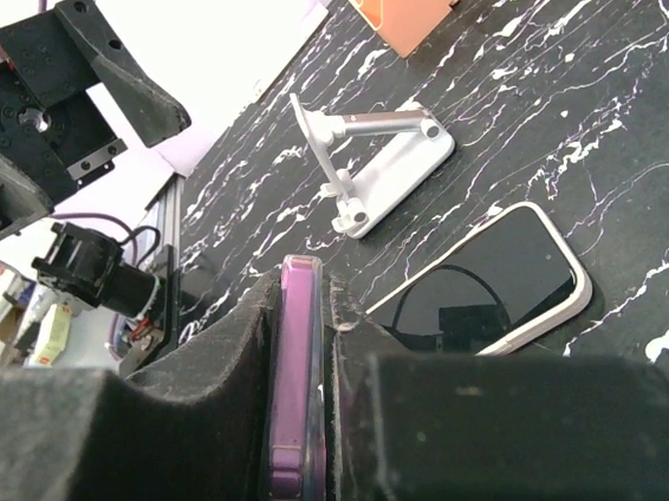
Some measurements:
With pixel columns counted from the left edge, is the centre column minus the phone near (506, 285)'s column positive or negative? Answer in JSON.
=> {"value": "negative"}
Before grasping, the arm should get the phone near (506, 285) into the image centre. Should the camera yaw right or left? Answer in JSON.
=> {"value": "right"}
